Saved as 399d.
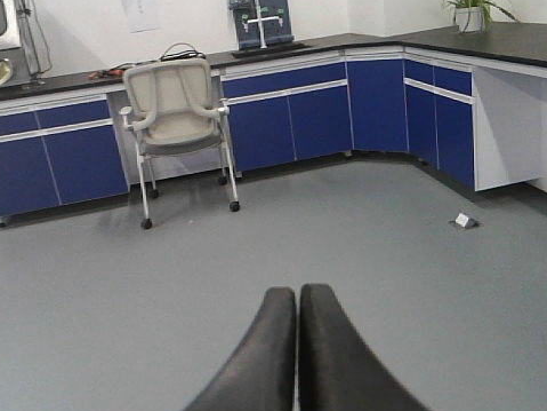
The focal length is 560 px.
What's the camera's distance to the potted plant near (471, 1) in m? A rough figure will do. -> 3.0
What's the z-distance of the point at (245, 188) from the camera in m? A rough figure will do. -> 3.3
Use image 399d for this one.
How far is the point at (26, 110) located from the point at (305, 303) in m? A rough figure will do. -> 3.3
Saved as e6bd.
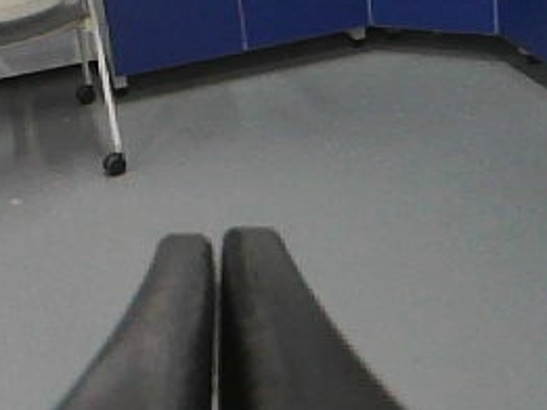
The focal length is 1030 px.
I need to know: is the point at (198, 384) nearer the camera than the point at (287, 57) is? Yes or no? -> Yes
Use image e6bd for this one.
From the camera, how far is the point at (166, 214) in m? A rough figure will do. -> 2.2
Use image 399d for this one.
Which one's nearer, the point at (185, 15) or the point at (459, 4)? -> point at (459, 4)
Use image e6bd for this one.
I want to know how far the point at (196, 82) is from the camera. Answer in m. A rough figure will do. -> 2.9
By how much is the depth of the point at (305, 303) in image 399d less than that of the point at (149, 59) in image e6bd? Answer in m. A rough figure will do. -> 2.7
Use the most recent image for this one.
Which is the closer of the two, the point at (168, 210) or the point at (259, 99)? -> point at (168, 210)
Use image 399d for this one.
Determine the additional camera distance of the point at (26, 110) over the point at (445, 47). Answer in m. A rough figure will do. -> 0.5
